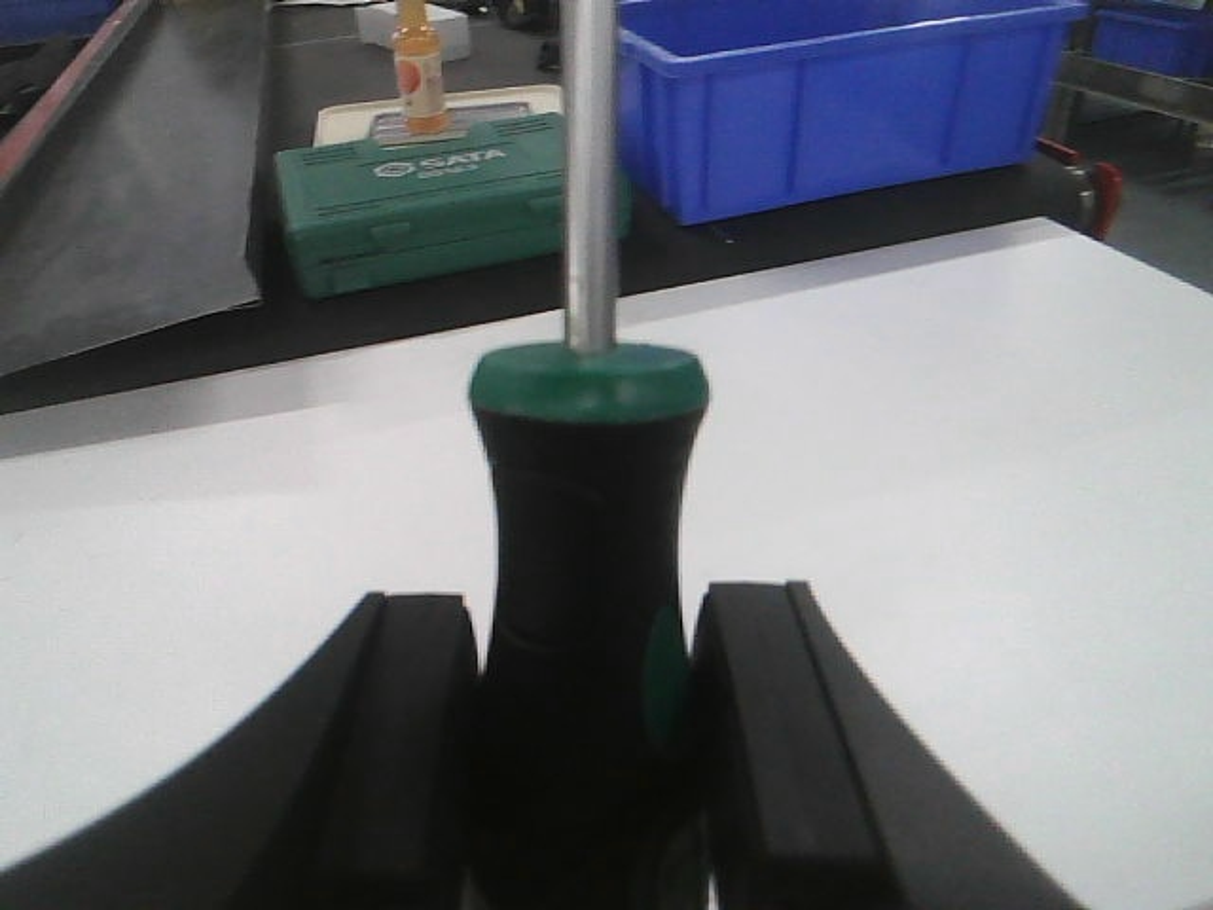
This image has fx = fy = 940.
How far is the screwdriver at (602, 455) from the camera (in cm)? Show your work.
Physical size ≈ 2.1 cm
Edges: (488, 455), (688, 455)
Size in the image = 688 − 488 = 200 px
Depth = focal length × physical size / size in the image = 940 × 2.1 / 200 = 9.9 cm
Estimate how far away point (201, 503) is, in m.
0.705
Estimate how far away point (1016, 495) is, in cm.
64.9
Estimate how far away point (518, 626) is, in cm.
10.0
